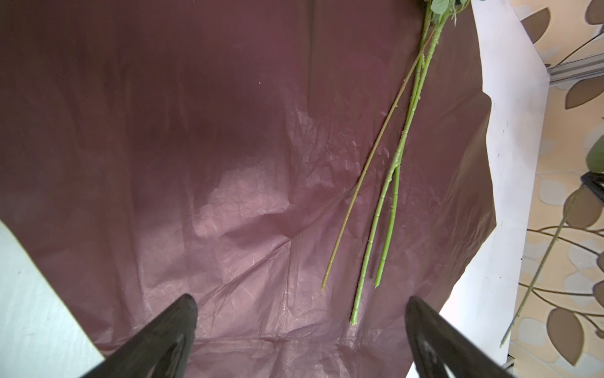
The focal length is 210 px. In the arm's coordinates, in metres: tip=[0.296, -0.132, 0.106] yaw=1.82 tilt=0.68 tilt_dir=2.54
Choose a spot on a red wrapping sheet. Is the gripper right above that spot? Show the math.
Red wrapping sheet: at (192, 120)
Where the gripper would land: (239, 250)
Offset right in the image ≈ -0.033 m
Offset up in the image ≈ 0.094 m
Image right, in the arm's axes = (cos(yaw), sin(yaw)) = (cos(1.82), sin(1.82)) = (-0.247, 0.969)
Image up, in the arm's axes = (-sin(yaw), cos(yaw)) = (-0.969, -0.247)
Move = offset right × image right + offset up × image up = -0.033 × (-0.247, 0.969) + 0.094 × (-0.969, -0.247) = (-0.083, -0.055) m
Target = tip + move = (0.296, -0.132) + (-0.083, -0.055) = (0.213, -0.187) m
Distance to move = √((-0.083)² + (-0.055)²) = 0.100 m
Lined up (within 0.02 m)? 0.100 ≥ 0.02, so no
